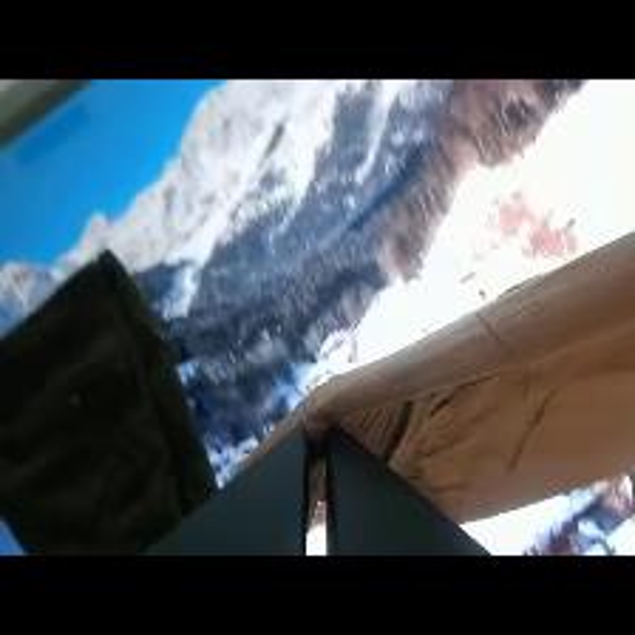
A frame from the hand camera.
Q: What is the distance between the camera and the spot at (134, 191) (inches)? Digits only.
A: 31.2
Q: The spot at (321, 233) — depth (inches)? Digits only.
A: 27.7
Q: Which has the larger distance to the camera, the spot at (500, 265) or the spot at (236, 321)?
A: spot at (236, 321)
Q: What's the distance to the spot at (435, 114) from the camera position (inches)? Digits only.
A: 26.9
Q: What is the distance between the spot at (500, 265) and the spot at (236, 321), measured point to point (inches)? Digits only.
A: 10.6
Q: Is it more than 70 inches from the camera to the spot at (216, 208)? True or false?
A: False
